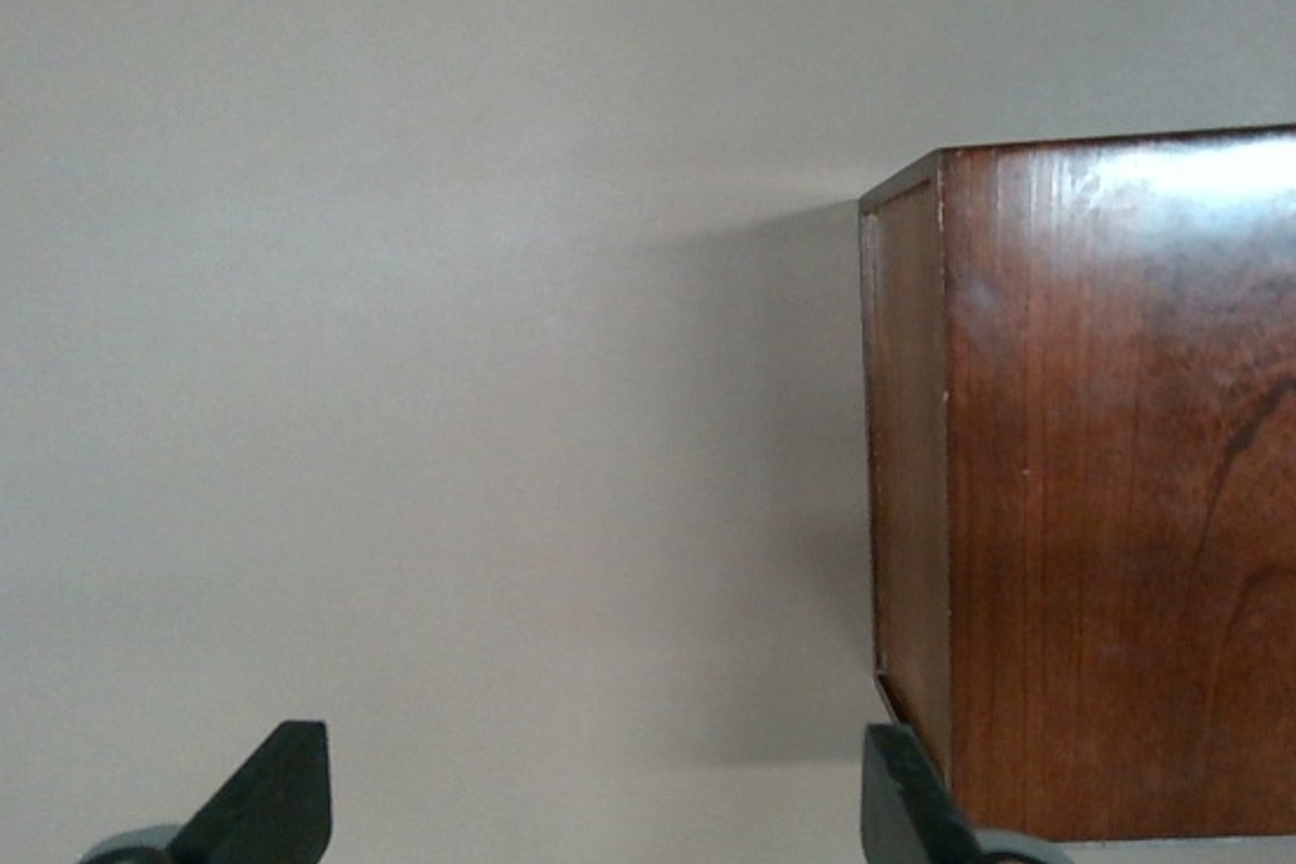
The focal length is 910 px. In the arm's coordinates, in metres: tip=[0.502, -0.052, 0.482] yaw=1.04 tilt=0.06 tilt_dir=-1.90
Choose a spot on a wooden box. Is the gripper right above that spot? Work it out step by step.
Wooden box: pixel (1130, 336)
Where the gripper would land: (679, 447)
Error right in the picture ≈ 0.217 m
Error up in the picture ≈ 0.074 m
Picture right, in the arm's axes = (cos(yaw), sin(yaw)) = (cos(1.04), sin(1.04)) = (0.506, 0.862)
Picture up, in the arm's axes = (-sin(yaw), cos(yaw)) = (-0.862, 0.506)
Move = error right · picture right + error up · picture up = 0.217 · (0.506, 0.862) + 0.074 · (-0.862, 0.506) = (0.046, 0.224) m
Target = tip + move = (0.502, -0.052) + (0.046, 0.224) = (0.548, 0.172) m
Distance to move = √(0.046² + 0.224²) = 0.229 m
Lined up (within 0.02 m)? 0.229 ≥ 0.02, so no
